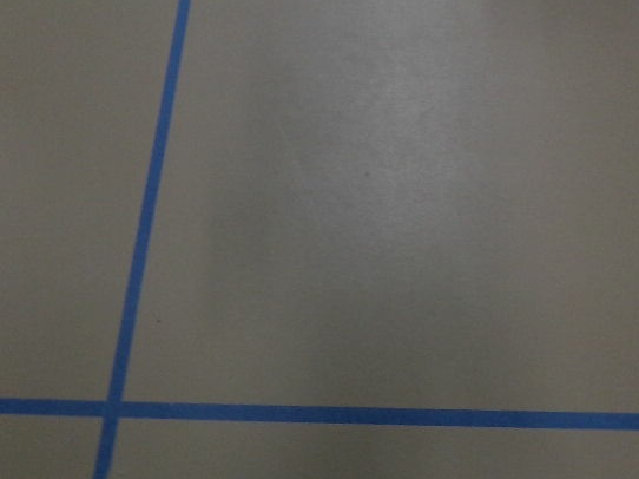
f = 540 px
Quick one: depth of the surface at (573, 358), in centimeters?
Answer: 33.9 cm
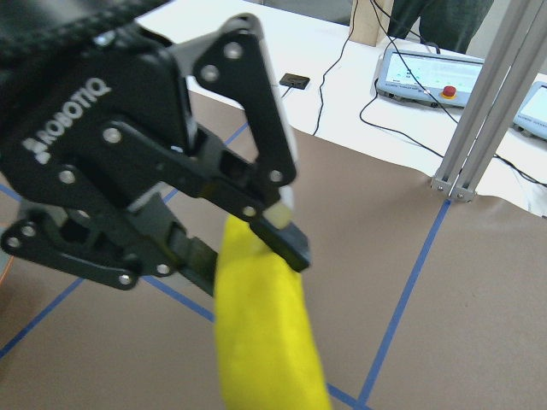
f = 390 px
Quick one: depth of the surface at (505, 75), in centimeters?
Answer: 48.2 cm
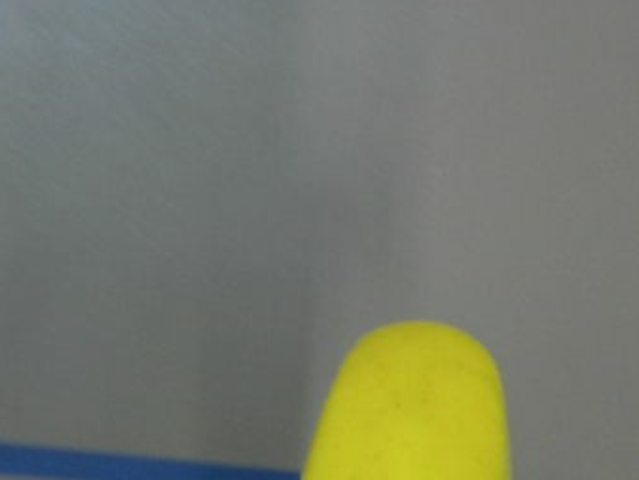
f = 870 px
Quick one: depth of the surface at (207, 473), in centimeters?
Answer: 29.8 cm
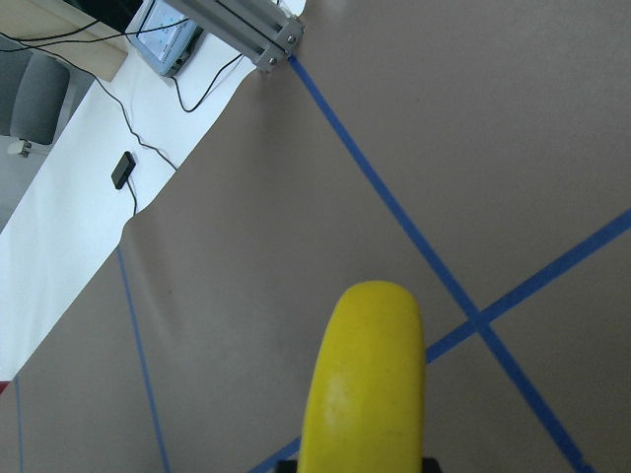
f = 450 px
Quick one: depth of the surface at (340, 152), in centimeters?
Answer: 46.5 cm
